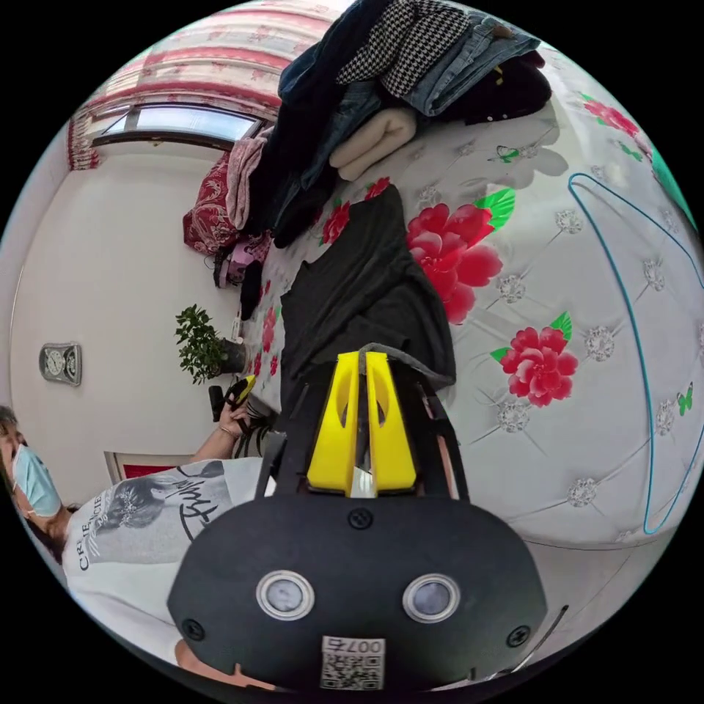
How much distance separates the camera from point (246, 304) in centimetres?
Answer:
105.4 cm.
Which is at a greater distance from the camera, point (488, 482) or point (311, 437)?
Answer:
Point (488, 482).
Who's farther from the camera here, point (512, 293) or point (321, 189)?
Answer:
Point (321, 189).
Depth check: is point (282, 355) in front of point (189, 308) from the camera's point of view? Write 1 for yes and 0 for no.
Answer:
1
